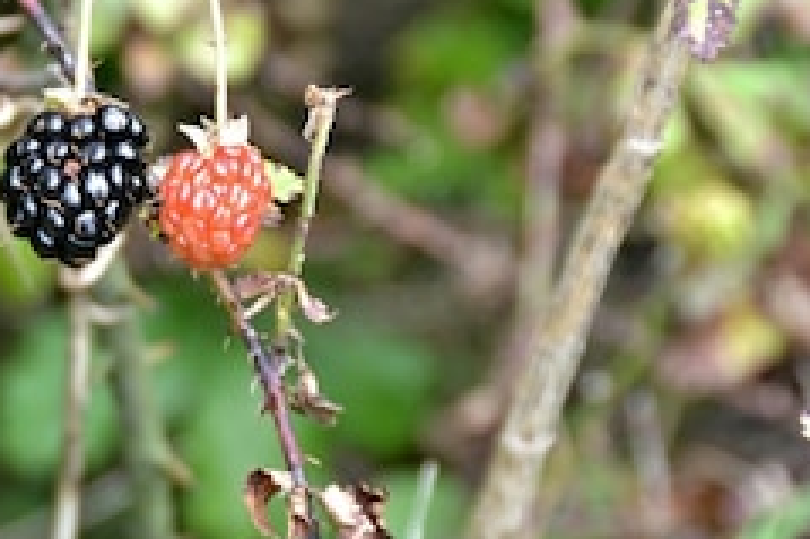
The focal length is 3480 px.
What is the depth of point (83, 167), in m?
0.386
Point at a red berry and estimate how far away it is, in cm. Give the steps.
Position in the image: (215, 201)
Endpoints: (191, 262), (242, 140)
Size in pixels = √((242 - 191)² + (262 - 140)²) = 132 px
True size ≈ 1.5 cm
Depth = focal length · true size / size in pixels = 3480 · 1.5 / 132 = 39.5 cm
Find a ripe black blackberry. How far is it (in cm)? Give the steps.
Position in the image: (76, 181)
Endpoints: (32, 249), (127, 106)
Size in pixels = √((127 - 32)² + (249 - 106)²) = 172 px
True size ≈ 1.9 cm
Depth = focal length · true size / size in pixels = 3480 · 1.9 / 172 = 38.4 cm
